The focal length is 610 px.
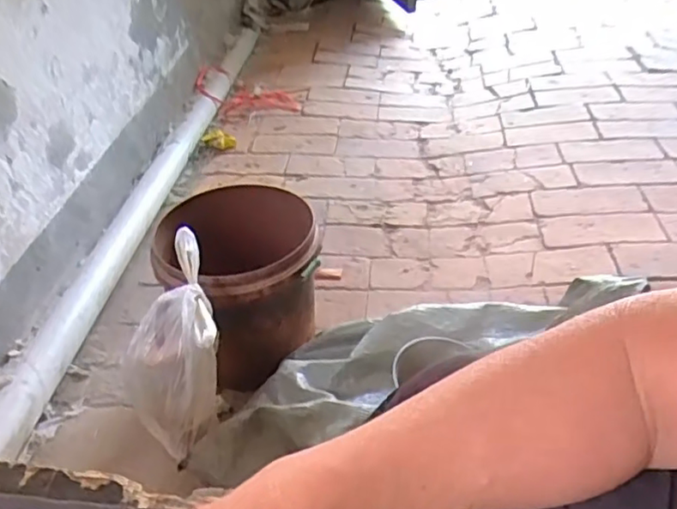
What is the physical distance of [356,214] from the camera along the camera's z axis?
1.424 meters

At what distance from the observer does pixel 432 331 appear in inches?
36.01

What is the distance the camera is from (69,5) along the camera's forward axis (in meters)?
1.050

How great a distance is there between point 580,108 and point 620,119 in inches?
5.01

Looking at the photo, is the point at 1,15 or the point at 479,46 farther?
the point at 479,46

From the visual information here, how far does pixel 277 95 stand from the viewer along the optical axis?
1.780m

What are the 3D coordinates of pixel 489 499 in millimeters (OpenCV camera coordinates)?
(78, 127, 318)

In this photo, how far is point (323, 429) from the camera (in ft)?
2.612

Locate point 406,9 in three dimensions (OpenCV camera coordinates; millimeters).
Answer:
(237, -859, 2175)

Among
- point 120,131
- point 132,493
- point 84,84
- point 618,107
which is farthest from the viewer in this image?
point 618,107

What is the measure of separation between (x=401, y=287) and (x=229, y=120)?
2.478 ft

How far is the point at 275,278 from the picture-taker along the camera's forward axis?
2.858ft

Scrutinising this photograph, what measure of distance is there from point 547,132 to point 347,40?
2.338ft

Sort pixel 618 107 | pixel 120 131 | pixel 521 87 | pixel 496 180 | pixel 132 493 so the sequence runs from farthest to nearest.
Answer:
pixel 521 87, pixel 618 107, pixel 496 180, pixel 120 131, pixel 132 493

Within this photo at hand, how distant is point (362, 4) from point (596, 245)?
1.199 meters

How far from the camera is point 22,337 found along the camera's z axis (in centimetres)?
99.3

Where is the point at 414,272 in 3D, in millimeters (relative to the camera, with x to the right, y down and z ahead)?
(157, 37, 1263)

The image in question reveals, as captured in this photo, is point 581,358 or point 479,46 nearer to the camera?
point 581,358

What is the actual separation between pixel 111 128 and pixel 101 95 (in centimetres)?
6.6

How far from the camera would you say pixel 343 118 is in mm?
1750

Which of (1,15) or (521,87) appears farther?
(521,87)

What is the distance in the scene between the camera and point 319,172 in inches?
61.04

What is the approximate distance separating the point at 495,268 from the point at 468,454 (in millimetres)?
964
